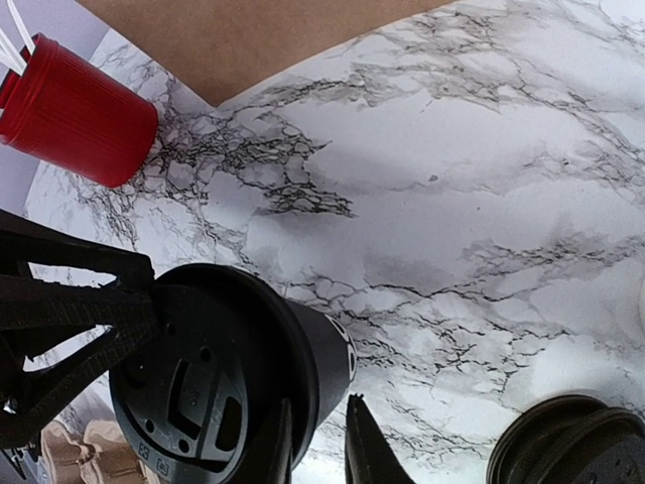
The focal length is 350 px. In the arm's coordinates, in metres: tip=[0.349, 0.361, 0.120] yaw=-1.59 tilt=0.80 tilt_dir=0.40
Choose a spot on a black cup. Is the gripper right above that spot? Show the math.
Black cup: pixel (240, 348)
Where the gripper would land: (317, 415)
Gap right in the image ≈ -0.017 m
Gap up in the image ≈ 0.021 m
Image right, in the arm's axes = (cos(yaw), sin(yaw)) = (cos(-1.59), sin(-1.59)) = (-0.019, -1.000)
Image up, in the arm's axes = (-sin(yaw), cos(yaw)) = (1.000, -0.019)
Move = gap right × image right + gap up × image up = -0.017 × (-0.019, -1.000) + 0.021 × (1.000, -0.019) = (0.021, 0.017) m
Goal = tip + move = (0.349, 0.361) + (0.021, 0.017) = (0.370, 0.378) m
Length of the move = √(0.021² + 0.017²) = 0.027 m
Lined up (within 0.02 m)? 0.027 ≥ 0.02, so no
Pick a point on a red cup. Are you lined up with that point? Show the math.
Red cup: pixel (71, 116)
Where the gripper would land: (317, 415)
Gap right in the image ≈ -0.228 m
Gap up in the image ≈ 0.190 m
Image right, in the arm's axes = (cos(yaw), sin(yaw)) = (cos(-1.59), sin(-1.59)) = (-0.019, -1.000)
Image up, in the arm's axes = (-sin(yaw), cos(yaw)) = (1.000, -0.019)
Move = gap right × image right + gap up × image up = -0.228 × (-0.019, -1.000) + 0.190 × (1.000, -0.019) = (0.194, 0.224) m
Goal = tip + move = (0.349, 0.361) + (0.194, 0.224) = (0.543, 0.585) m
Length of the move = √(0.194² + 0.224²) = 0.296 m
Lined up (within 0.02 m)? 0.296 ≥ 0.02, so no
